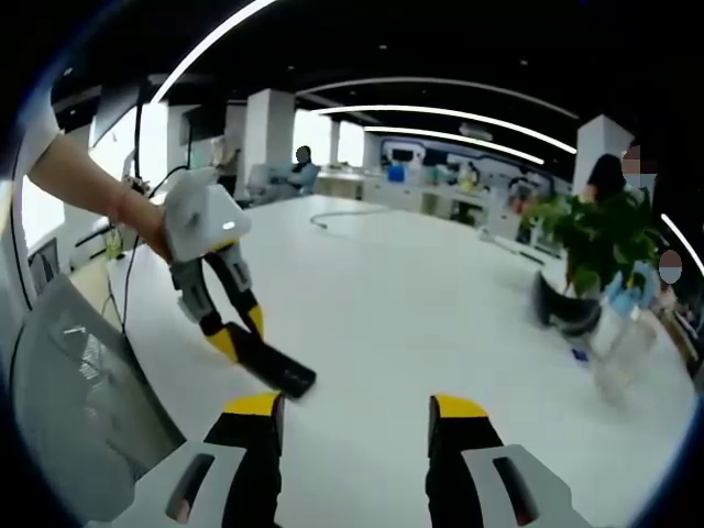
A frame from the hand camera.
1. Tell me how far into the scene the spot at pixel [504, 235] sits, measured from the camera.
About 211.5 centimeters.
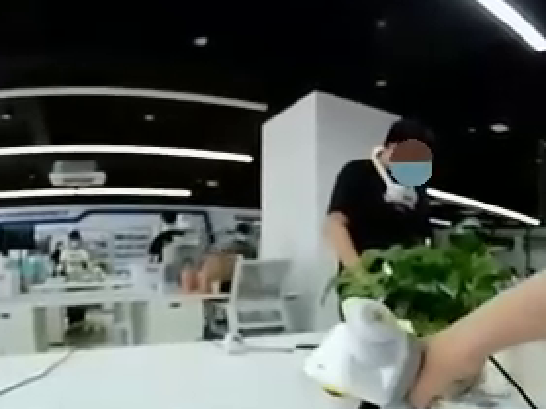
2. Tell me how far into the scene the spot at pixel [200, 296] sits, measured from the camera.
About 270.4 centimeters.
